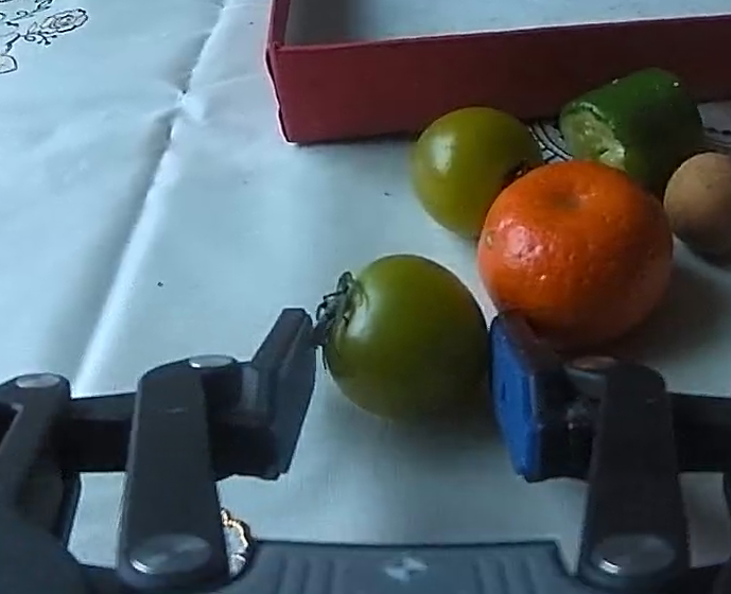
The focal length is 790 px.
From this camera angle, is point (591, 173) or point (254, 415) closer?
point (254, 415)

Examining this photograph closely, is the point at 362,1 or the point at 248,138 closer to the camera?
the point at 248,138

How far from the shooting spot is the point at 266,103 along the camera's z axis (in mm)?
274

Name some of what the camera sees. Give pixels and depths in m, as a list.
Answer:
- green tomato [406,336]: 0.148 m
- orange mandarin [576,255]: 0.162 m
- red box [534,90]: 0.231 m

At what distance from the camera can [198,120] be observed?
10.69 inches

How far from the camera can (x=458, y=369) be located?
152mm

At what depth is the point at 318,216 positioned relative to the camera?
0.225 metres

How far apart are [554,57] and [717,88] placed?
0.060m

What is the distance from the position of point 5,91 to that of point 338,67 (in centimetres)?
17.1

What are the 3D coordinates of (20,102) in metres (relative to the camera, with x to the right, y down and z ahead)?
(-0.145, -0.075, 0.301)

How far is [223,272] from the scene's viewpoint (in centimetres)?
21.2

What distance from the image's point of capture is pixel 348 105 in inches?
9.29

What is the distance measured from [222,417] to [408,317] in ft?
0.173

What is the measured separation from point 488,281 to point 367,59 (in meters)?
0.088

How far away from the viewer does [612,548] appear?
0.220 ft

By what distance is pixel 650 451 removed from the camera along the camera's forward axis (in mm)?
82

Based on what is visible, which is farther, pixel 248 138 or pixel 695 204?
pixel 248 138

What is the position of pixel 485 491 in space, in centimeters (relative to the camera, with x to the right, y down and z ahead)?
(2.3, 3.9, 15.2)
